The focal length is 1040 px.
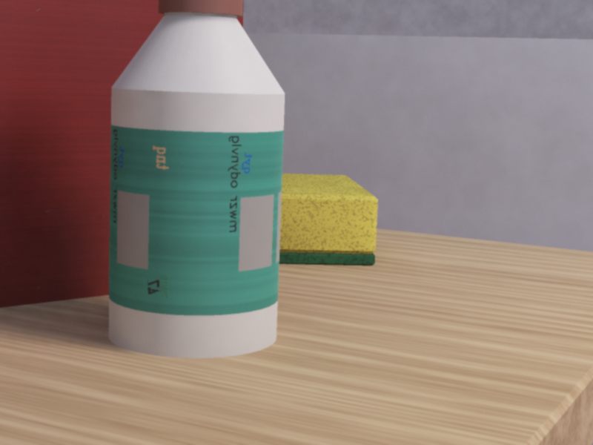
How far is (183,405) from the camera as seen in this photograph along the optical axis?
308 mm

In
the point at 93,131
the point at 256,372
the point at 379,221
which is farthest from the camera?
the point at 379,221

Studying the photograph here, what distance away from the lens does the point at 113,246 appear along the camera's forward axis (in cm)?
36.9

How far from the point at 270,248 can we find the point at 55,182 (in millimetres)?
111

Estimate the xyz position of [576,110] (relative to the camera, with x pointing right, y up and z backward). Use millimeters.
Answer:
(229, 92, -852)

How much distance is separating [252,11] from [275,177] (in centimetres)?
281.3

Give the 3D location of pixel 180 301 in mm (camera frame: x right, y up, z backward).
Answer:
(-40, -27, -355)

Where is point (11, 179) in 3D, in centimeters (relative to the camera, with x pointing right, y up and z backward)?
(-11.4, 1.7, -41.7)

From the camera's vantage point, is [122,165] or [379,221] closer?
[122,165]

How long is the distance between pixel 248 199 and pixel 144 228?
0.121 ft

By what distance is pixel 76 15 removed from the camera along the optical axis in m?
0.425

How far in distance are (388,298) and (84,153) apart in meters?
0.148

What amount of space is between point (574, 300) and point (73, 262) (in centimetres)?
22.5

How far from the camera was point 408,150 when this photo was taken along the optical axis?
922 mm

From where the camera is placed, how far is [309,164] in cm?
96.7

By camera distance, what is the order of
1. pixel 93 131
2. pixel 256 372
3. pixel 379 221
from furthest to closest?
pixel 379 221
pixel 93 131
pixel 256 372

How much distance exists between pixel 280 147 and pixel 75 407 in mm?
121

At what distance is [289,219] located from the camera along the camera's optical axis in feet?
1.758

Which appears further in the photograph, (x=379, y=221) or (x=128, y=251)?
(x=379, y=221)

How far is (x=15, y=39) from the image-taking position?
410 mm

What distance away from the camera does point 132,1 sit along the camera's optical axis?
1.444ft

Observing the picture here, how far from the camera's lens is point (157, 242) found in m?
0.354

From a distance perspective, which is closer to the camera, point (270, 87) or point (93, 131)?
point (270, 87)
